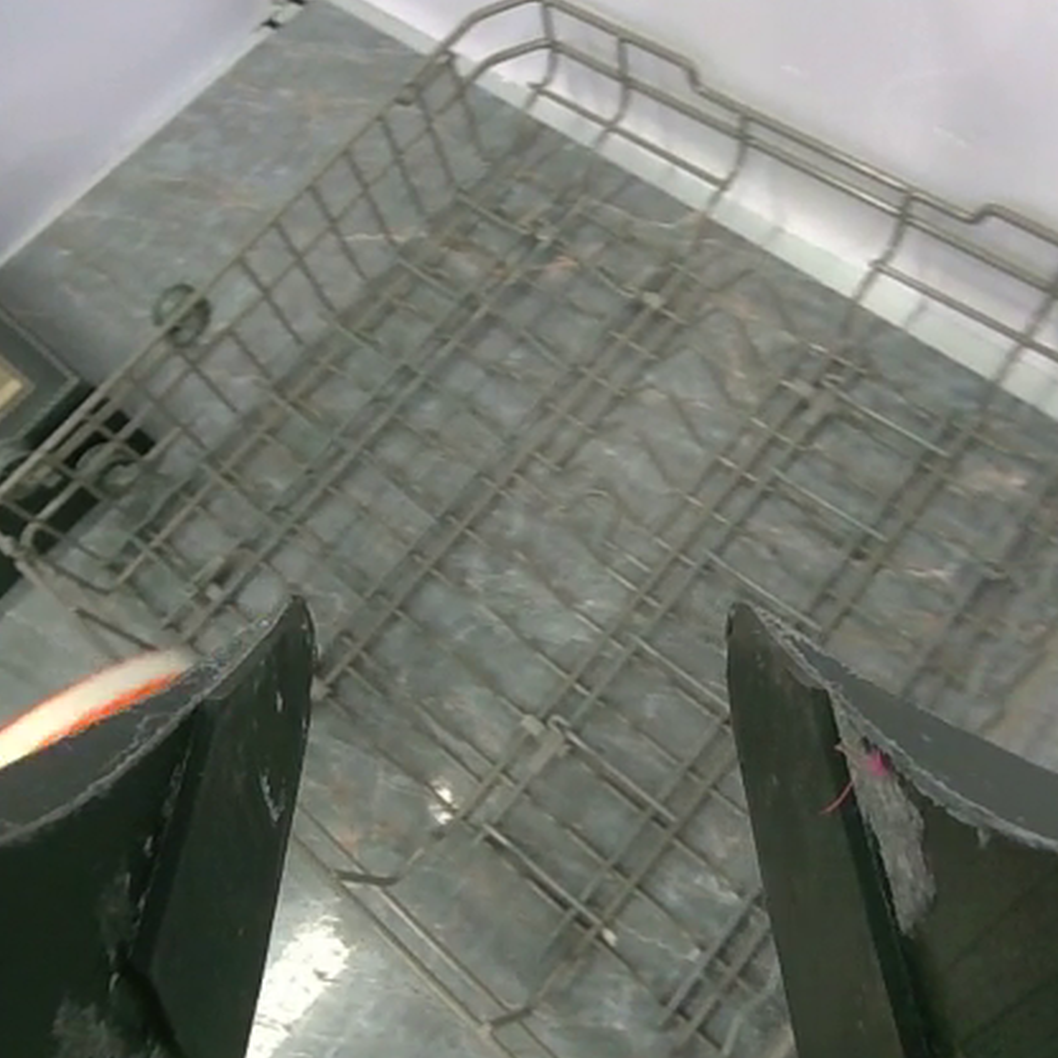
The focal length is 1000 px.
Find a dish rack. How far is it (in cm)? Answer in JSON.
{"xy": [522, 400], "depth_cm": 58.3}
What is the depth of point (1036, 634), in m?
0.480
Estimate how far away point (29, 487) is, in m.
0.524
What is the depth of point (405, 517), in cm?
56.4
